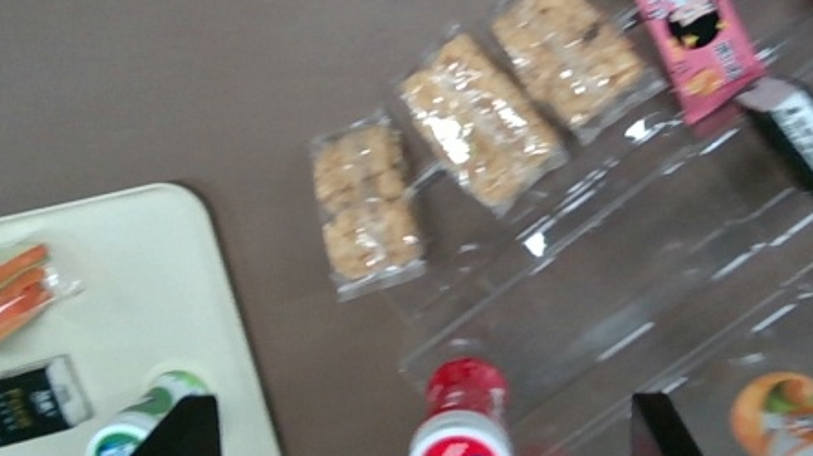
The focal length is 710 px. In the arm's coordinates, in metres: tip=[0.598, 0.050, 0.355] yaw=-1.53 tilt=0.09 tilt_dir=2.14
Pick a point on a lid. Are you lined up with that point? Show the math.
Lid: at (462, 455)
Spot straight below the gripper: (501, 155)
Error right in the picture ≈ -0.018 m
Error up in the picture ≈ -0.138 m
Picture right, in the arm's axes = (cos(yaw), sin(yaw)) = (cos(-1.53), sin(-1.53)) = (0.041, -0.999)
Picture up, in the arm's axes = (-sin(yaw), cos(yaw)) = (0.999, 0.041)
Move = error right * picture right + error up * picture up = -0.018 * (0.041, -0.999) + (-0.138) * (0.999, 0.041) = (-0.139, 0.012) m
Goal = tip + move = (0.598, 0.050) + (-0.139, 0.012) = (0.459, 0.062) m
Length of the move = sqrt((-0.139)^2 + 0.012^2) = 0.140 m
Lined up (within 0.02 m)? 0.140 >= 0.02, so no
